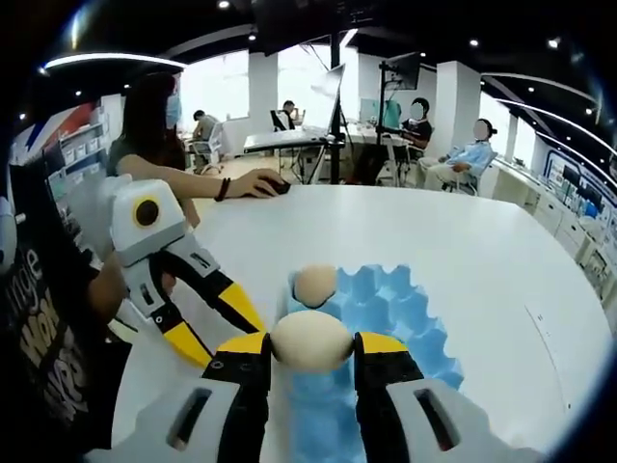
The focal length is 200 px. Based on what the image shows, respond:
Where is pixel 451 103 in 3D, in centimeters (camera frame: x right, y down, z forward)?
(265.0, -256.0, 253.0)

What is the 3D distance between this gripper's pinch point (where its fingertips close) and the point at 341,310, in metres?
0.052

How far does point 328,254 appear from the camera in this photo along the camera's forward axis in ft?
0.986

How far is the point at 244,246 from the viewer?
313 mm

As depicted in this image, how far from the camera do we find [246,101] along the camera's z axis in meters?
3.509

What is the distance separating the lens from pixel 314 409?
0.351 ft

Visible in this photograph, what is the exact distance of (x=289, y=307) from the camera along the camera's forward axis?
0.183 meters

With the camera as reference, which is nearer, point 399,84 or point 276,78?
point 399,84

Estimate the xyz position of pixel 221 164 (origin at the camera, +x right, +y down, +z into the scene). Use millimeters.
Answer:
(-1875, -1511, 3676)

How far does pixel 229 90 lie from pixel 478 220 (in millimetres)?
4869

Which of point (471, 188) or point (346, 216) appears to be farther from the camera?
point (471, 188)

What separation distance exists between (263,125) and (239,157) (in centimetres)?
89.8

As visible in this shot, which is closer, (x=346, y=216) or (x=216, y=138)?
(x=346, y=216)

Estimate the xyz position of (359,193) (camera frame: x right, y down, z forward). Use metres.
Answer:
(0.117, -0.113, 0.495)

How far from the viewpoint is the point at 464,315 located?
0.636ft

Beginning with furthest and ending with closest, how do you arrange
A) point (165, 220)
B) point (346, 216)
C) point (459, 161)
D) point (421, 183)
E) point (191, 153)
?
1. point (191, 153)
2. point (421, 183)
3. point (459, 161)
4. point (346, 216)
5. point (165, 220)

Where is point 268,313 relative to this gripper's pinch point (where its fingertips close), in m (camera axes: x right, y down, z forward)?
(-0.061, 0.029, 0.086)

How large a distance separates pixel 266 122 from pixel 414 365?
4665 millimetres

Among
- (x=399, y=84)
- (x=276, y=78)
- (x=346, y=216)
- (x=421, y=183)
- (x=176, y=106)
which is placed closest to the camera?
(x=346, y=216)

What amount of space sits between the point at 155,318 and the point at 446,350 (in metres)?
0.276

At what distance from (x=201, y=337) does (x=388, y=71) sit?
199.7 cm

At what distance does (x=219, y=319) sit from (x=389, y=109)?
5.836 feet

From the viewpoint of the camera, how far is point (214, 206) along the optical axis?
43.5cm

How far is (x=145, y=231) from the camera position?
13.0 cm

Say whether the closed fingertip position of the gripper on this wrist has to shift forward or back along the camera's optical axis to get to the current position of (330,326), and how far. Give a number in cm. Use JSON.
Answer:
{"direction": "back", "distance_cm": 2.8}

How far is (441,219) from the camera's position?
1.311 ft

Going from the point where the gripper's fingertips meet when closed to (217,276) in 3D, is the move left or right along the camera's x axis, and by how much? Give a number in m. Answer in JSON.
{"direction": "left", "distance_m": 0.091}
